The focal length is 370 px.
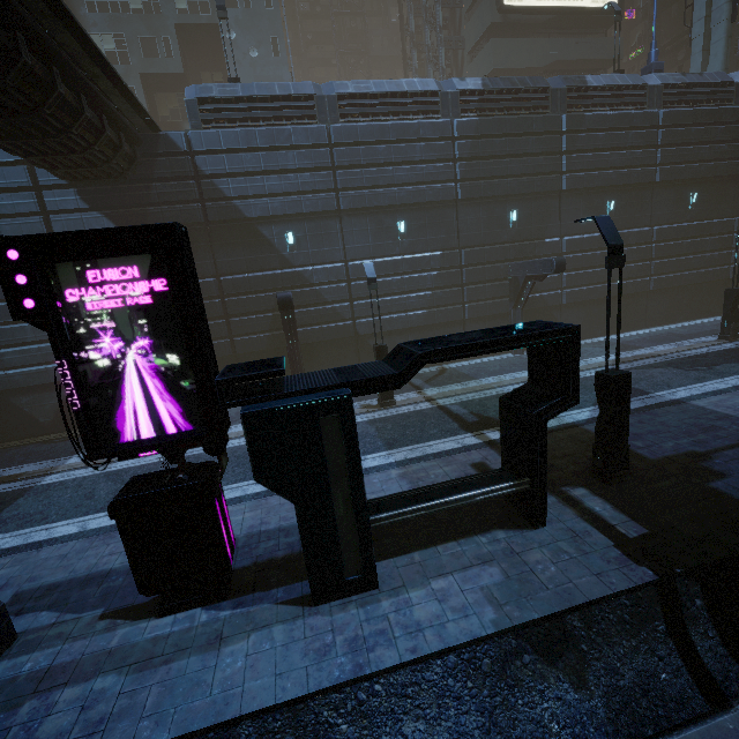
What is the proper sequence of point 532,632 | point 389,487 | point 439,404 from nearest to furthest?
point 532,632, point 389,487, point 439,404

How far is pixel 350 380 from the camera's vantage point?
5.67 meters

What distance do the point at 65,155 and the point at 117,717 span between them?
15011mm

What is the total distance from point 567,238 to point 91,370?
72.8ft

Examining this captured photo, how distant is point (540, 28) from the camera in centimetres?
2992

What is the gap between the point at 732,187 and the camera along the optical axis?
22.1 metres

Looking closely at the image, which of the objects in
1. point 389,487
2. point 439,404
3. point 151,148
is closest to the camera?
point 389,487

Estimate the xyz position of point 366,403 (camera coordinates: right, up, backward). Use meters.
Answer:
(-0.12, -1.43, -15.48)

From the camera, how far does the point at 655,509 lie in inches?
282

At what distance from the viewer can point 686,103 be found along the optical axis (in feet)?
68.3

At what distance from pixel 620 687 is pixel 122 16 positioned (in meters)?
40.4

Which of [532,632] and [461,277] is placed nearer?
[532,632]

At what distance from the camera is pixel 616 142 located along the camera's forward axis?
19672mm

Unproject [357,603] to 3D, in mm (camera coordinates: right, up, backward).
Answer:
(-194, -3742, -5914)

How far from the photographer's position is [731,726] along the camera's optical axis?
414 cm

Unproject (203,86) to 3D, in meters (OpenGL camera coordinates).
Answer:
(-7.19, 12.30, -16.03)

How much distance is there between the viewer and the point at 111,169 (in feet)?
45.7

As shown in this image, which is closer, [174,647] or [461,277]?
[174,647]

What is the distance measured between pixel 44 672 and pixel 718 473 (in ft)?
41.9

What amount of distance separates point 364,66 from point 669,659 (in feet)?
214

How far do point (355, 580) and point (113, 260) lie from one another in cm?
600

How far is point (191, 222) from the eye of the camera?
16.1 m
